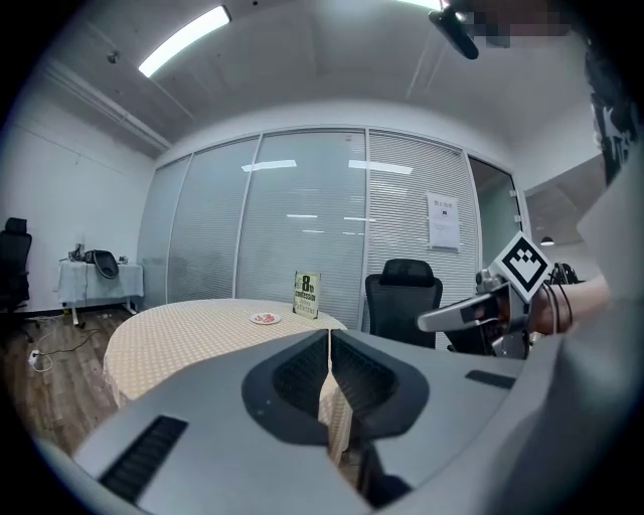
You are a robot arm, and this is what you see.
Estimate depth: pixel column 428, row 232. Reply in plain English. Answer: From where the picture was taken, pixel column 428, row 232 is about 1.111 meters away.
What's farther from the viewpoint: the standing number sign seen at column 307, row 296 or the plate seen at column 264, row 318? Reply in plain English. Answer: In terms of distance to the camera, between the standing number sign seen at column 307, row 296 and the plate seen at column 264, row 318 the larger belongs to the standing number sign.
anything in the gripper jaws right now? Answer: no, looks empty
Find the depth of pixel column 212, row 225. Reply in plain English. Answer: Pixel column 212, row 225 sits 1.302 meters from the camera.
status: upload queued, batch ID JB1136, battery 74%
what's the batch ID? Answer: JB1136
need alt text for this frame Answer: Fisheye wrist view of a gripper facing a round cloth-covered table in an office with frosted glass partitions.
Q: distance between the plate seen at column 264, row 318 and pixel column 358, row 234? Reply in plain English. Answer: The direct distance between the plate seen at column 264, row 318 and pixel column 358, row 234 works out to 0.886 meters.
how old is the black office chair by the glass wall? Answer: can't tell from the photo
